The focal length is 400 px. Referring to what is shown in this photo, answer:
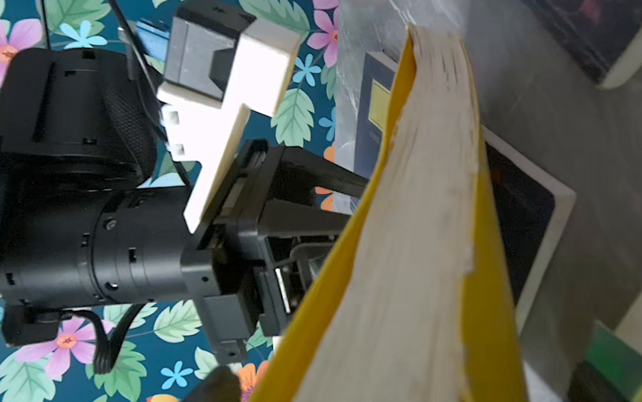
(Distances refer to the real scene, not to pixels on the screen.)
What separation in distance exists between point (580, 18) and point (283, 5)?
0.358 meters

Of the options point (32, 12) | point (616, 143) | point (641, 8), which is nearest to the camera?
point (641, 8)

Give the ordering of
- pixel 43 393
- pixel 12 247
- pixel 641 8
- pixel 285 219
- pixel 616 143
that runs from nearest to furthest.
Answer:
pixel 641 8
pixel 616 143
pixel 285 219
pixel 12 247
pixel 43 393

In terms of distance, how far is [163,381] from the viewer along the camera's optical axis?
0.537m

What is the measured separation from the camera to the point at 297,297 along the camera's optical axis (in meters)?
0.210

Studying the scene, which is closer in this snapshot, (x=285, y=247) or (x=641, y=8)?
(x=641, y=8)

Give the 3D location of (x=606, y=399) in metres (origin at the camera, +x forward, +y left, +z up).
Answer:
(0.071, -0.053, -0.035)

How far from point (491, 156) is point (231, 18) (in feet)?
0.407

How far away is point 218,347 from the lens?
0.667 ft

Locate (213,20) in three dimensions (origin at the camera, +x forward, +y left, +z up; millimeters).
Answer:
(154, 38, 63)

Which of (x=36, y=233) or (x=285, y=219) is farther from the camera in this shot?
(x=36, y=233)

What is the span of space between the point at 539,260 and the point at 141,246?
18.0 cm

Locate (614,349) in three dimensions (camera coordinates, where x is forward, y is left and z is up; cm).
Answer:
(10.4, -8.1, -3.9)

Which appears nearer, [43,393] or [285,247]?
[285,247]

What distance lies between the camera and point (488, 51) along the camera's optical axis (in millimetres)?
183

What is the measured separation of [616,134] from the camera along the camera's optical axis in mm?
127

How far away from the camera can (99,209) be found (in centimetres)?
22.3

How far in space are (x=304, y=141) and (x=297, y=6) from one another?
142 millimetres

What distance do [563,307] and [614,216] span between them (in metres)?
0.045

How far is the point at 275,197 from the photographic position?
21.7cm

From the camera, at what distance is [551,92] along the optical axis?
5.95 inches

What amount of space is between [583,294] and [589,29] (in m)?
0.095

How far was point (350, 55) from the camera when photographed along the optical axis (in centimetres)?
34.5
